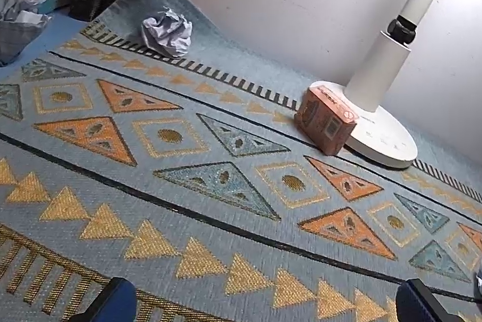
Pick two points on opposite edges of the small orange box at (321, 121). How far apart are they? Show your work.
Physical span ≈ 4.7 cm
Edge pixels: (309, 137), (340, 98)
Span in the image = sqrt((340 - 309)^2 + (137 - 98)^2) = 50 px
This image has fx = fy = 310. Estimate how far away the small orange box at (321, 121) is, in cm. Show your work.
Distance from the camera = focal length * physical span / span in the image = 310 * 4.7 / 50 = 29.1 cm
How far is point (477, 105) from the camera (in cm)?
41.2
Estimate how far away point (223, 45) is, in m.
0.39
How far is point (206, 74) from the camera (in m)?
0.31
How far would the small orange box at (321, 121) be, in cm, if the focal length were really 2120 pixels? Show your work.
Distance from the camera = focal length * physical span / span in the image = 2120 * 4.7 / 50 = 199.3 cm
